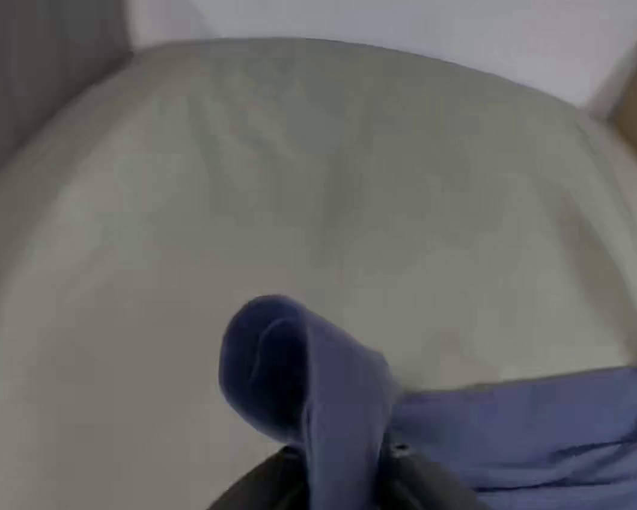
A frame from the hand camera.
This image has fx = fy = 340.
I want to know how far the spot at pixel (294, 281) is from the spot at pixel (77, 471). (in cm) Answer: 24.1 centimetres
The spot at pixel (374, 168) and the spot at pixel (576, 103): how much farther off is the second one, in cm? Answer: 41.4 centimetres
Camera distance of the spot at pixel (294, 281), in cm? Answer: 30.1 centimetres
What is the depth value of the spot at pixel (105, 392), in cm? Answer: 22.1 centimetres
